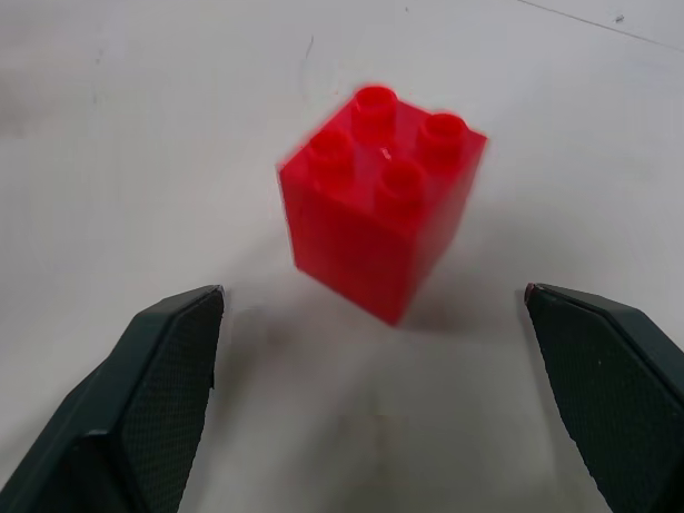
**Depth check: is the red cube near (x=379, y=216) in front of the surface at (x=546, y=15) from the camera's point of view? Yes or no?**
Yes

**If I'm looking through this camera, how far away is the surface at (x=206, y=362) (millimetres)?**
84mm or so.

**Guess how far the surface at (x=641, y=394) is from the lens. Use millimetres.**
Around 65mm.

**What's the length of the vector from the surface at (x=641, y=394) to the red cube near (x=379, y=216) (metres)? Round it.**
They're about 0.05m apart.

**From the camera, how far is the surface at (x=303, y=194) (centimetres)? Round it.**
Roughly 9cm from the viewpoint.

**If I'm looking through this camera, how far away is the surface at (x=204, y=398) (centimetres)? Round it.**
The surface at (x=204, y=398) sits about 9cm away.

